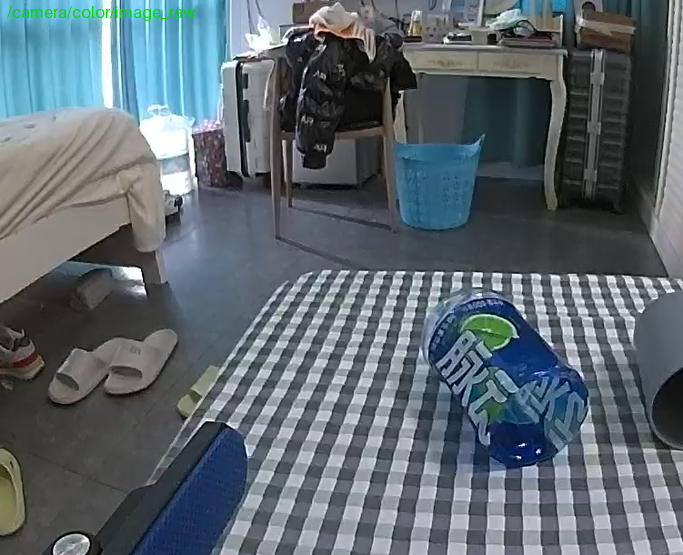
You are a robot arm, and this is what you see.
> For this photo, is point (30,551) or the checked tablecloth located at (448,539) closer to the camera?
the checked tablecloth located at (448,539)
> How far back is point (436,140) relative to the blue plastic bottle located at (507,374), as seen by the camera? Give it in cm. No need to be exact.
~251 centimetres
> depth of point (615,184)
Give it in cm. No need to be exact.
~219 centimetres
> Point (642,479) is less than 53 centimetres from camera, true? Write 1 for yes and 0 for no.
1
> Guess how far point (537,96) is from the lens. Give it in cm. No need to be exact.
~243 centimetres
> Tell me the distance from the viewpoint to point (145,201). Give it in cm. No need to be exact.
~164 centimetres
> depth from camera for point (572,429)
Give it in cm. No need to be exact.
~29 centimetres
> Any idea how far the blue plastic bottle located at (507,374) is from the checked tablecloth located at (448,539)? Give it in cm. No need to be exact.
~9 centimetres
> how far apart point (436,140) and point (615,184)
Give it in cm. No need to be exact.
~96 centimetres
